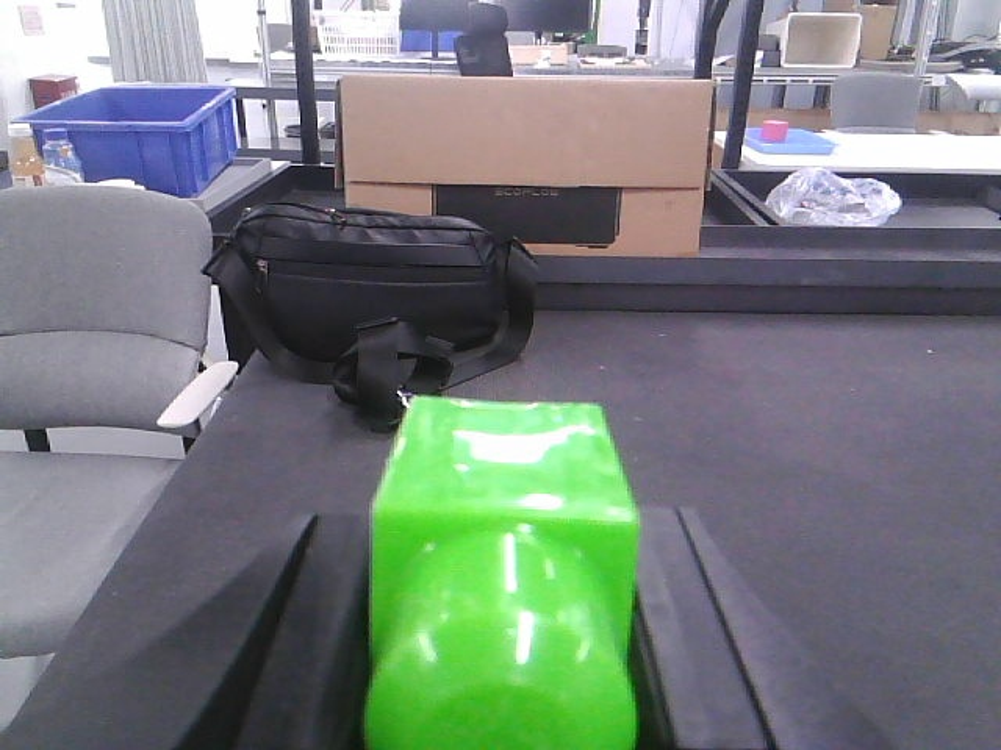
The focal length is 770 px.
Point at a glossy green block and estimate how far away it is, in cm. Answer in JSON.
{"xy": [504, 608], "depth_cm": 7.6}
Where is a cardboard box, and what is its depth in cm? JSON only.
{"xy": [526, 157], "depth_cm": 94.8}
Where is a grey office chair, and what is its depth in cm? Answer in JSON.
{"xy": [93, 313], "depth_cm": 124.4}
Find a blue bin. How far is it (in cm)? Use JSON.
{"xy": [135, 135], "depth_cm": 146.4}
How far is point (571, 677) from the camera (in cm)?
7.4
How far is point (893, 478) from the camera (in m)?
0.68
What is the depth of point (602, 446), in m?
0.10
